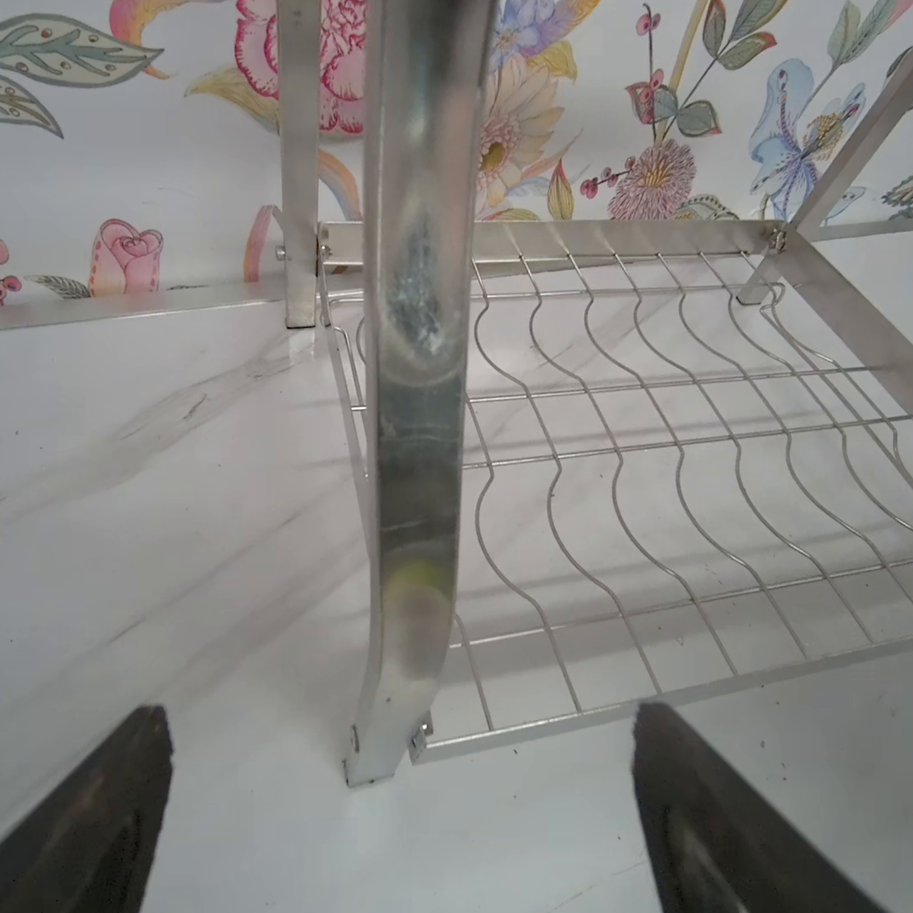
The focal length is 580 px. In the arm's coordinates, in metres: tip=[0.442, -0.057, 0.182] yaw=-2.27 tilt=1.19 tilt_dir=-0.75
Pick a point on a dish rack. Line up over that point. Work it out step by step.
Dish rack: at (687, 494)
Spot straight below the gripper: (349, 866)
Offset right in the picture ~ 0.196 m
Offset up in the picture ~ 0.170 m
Picture right, in the arm's axes = (cos(yaw), sin(yaw)) = (cos(-2.27), sin(-2.27)) = (-0.644, -0.765)
Picture up, in the arm's axes = (-sin(yaw), cos(yaw)) = (0.765, -0.644)
Move = offset right * picture right + offset up * picture up = 0.196 * (-0.644, -0.765) + 0.170 * (0.765, -0.644) = (0.004, -0.259) m
New position = tip + move = (0.442, -0.057) + (0.004, -0.259) = (0.446, -0.316) m
Distance to move = sqrt(0.004**2 + (-0.259)**2) = 0.259 m
Lined up before the move (within 0.02 m)? 0.259 >= 0.02, so no
